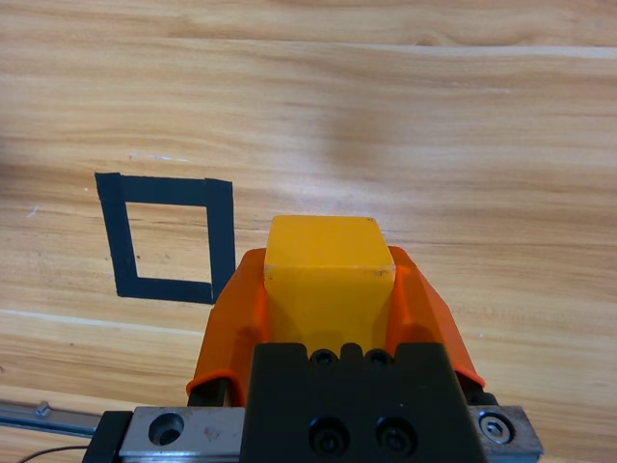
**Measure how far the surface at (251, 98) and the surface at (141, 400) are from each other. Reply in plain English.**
Roughly 29.4cm.

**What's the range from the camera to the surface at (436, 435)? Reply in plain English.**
It's roughly 6.3cm from the lens.

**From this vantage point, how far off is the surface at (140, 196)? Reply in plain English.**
27.2cm.

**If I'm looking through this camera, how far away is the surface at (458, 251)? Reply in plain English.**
Roughly 25.8cm.

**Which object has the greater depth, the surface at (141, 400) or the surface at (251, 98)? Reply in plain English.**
The surface at (141, 400) is farther.

